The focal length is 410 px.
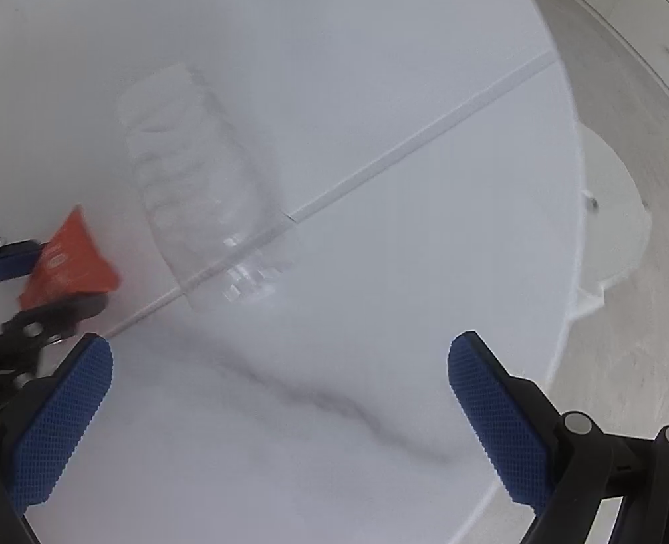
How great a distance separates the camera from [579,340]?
3.121ft

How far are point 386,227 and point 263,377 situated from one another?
0.10 metres

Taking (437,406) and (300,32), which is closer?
(437,406)

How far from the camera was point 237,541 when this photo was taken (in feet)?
0.59

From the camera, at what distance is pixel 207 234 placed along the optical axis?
162 mm

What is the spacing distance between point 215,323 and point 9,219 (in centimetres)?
17.1

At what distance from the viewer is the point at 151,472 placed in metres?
0.19

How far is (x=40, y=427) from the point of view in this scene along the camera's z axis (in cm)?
6.4

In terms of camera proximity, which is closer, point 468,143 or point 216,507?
point 216,507

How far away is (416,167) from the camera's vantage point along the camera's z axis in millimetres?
229

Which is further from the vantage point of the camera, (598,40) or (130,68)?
(598,40)

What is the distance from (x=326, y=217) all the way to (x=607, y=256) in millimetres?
554

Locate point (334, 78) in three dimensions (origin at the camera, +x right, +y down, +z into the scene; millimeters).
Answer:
(2, -123, 243)

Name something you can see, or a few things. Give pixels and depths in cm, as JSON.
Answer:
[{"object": "white stool", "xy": [612, 209], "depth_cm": 57.0}]

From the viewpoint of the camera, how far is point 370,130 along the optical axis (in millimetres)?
234

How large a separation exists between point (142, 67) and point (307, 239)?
0.18m

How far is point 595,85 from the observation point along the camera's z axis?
1.15 metres

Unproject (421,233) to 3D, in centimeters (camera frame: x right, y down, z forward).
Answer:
(4.8, -2.0, 22.0)
